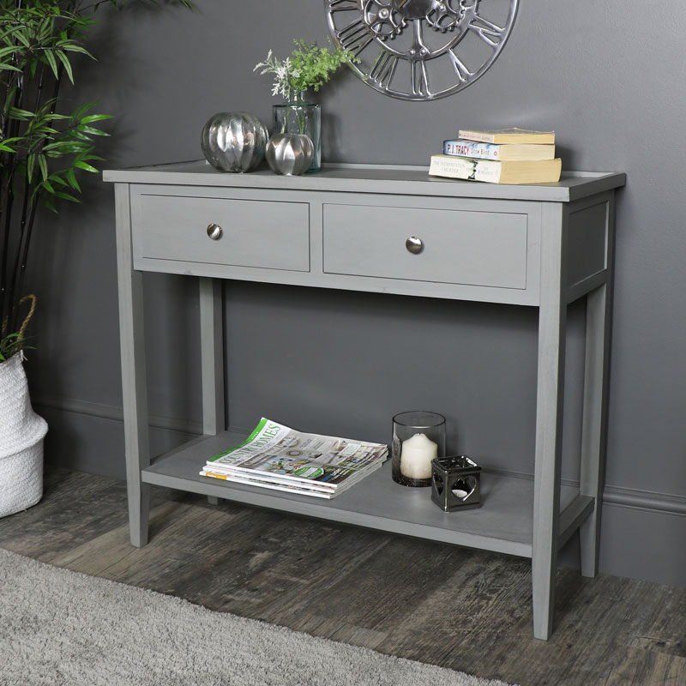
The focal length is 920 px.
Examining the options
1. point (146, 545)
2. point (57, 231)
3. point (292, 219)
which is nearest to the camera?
point (292, 219)

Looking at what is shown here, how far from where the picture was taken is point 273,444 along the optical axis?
93.6 inches

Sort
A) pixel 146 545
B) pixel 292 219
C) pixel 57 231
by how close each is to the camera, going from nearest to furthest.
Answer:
pixel 292 219, pixel 146 545, pixel 57 231

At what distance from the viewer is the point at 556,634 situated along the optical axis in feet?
6.19

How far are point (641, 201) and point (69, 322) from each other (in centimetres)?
174

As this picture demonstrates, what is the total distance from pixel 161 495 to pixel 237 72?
1.19 meters

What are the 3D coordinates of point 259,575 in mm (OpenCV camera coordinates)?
(-195, 542, 2143)

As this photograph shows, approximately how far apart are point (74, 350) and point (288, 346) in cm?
78

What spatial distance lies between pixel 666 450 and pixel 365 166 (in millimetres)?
967

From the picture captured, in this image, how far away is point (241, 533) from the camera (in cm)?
238

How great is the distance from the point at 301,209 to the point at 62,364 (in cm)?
131

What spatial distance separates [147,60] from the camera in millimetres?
2527

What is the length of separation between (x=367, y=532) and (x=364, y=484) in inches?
10.7

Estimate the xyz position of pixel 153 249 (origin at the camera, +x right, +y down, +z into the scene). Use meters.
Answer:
(-0.43, -0.21, 2.11)

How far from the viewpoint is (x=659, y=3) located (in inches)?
74.3

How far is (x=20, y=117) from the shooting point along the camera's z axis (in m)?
2.31

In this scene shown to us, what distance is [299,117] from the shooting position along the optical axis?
6.94 ft

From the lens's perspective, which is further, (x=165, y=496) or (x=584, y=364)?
(x=165, y=496)

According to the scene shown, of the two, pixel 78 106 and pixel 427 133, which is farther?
pixel 78 106

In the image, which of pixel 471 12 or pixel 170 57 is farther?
pixel 170 57

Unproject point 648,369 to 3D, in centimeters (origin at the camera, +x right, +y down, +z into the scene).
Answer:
(68, 6, 206)

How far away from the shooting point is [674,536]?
2.09 metres

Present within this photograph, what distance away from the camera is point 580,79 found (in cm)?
199
